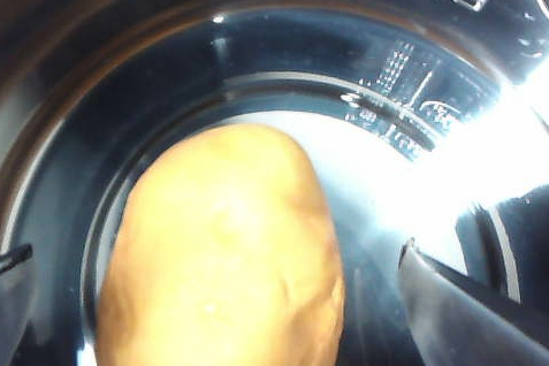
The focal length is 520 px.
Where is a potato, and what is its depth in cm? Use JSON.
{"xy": [222, 292], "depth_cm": 9.6}
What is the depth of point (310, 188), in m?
0.120
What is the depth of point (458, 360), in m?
0.082
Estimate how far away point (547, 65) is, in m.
0.135
